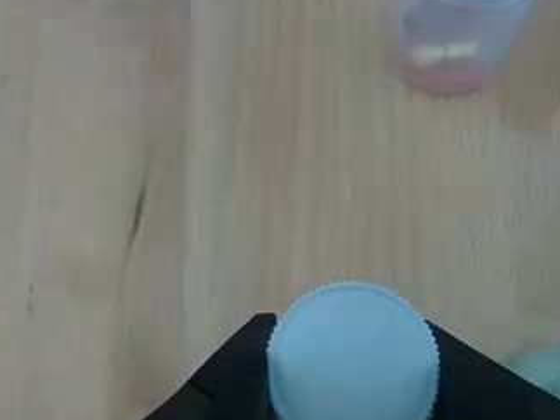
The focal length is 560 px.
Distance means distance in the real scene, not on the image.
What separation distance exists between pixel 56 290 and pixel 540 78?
180 millimetres

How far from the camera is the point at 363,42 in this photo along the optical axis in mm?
179

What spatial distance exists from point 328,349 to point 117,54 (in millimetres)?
187

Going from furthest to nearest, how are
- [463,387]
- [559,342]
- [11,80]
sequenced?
[11,80] > [559,342] > [463,387]

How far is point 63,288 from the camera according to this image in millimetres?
209

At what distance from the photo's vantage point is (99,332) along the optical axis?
0.203 m

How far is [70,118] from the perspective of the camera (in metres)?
0.230

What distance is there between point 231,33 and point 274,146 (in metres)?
0.041

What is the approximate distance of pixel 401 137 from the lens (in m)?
0.168

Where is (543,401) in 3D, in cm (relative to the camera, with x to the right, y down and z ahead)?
(3.4, 2.4, 6.9)

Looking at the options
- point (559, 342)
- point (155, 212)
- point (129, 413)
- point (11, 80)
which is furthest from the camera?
point (11, 80)

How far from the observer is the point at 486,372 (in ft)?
0.259

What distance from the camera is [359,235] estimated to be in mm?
160

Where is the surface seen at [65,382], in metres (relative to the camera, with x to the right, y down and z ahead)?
(-0.077, 0.062, 0.198)

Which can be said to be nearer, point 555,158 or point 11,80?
point 555,158

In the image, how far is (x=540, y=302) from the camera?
15.0 cm

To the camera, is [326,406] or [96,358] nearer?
[326,406]

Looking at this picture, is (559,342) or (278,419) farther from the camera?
(559,342)

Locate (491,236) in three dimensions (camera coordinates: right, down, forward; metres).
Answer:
(0.060, 0.008, 0.157)

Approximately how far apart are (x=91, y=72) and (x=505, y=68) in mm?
160

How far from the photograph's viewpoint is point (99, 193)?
0.719ft

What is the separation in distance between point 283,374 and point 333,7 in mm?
132

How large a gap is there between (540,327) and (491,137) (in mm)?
56
